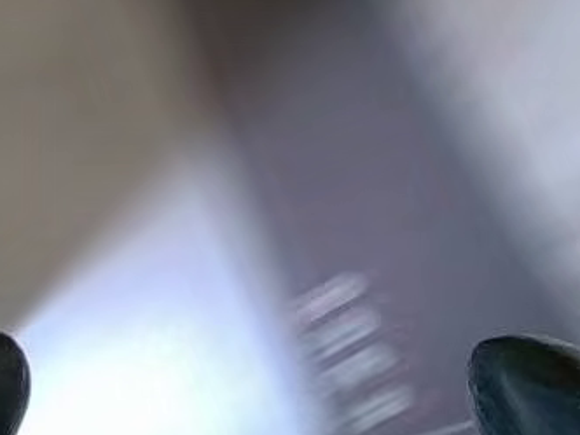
I want to know how far the spot at x=144, y=123 is from the camera. Roughly is fine. Use a full sentence. The z-distance from the camera to the spot at x=144, y=123 is 0.87 m.
Say the depth of the spot at x=159, y=0. Roughly is fine. Use a full sentence. The depth of the spot at x=159, y=0 is 0.89 m.
How far from the spot at x=149, y=173 is the spot at x=84, y=173? Roughly is fine. Use a full sentence. Going straight from the spot at x=84, y=173 to the spot at x=149, y=173 covers 0.08 m.
At what distance from the camera does the spot at x=280, y=269 appear? Roughly is fine. Use a full sentence. Looking through the camera, the spot at x=280, y=269 is about 0.84 m away.
What's the z-distance of the spot at x=93, y=74 from the camera? Roughly is fine. Use a full sentence. The spot at x=93, y=74 lies at roughly 0.86 m from the camera.
depth from camera for the spot at x=460, y=198
Roughly is fine. Use a full sentence. From the lens, the spot at x=460, y=198 is about 0.87 m away.
Need depth of the spot at x=84, y=173 from the camera. Roughly is fine. Use a full sentence. The spot at x=84, y=173 lies at roughly 0.85 m from the camera.
How far off is the spot at x=149, y=173 from whoever took this picture? Roughly is fine. Use a full sentence. Judging by eye, the spot at x=149, y=173 is 0.86 m from the camera.
